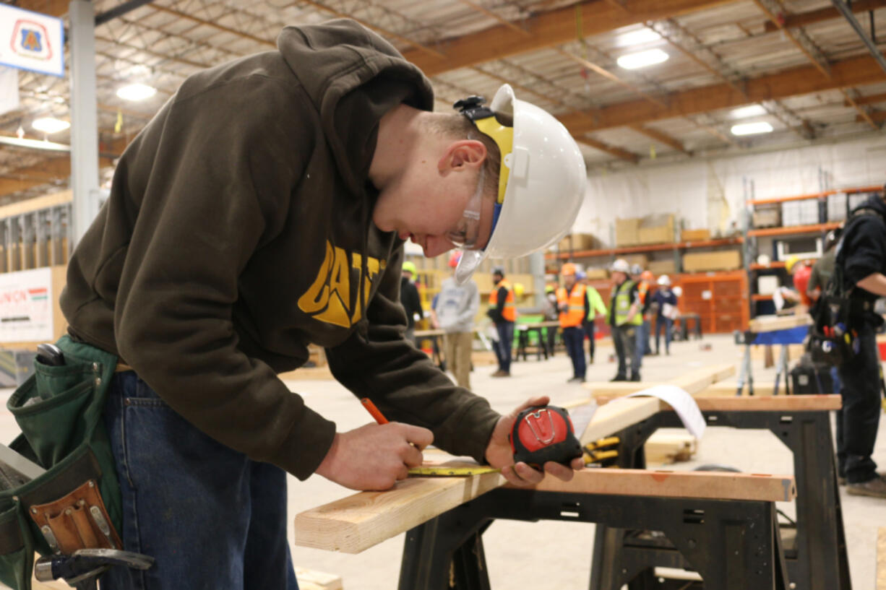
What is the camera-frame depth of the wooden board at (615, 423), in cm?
207.8
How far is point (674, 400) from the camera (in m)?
2.398
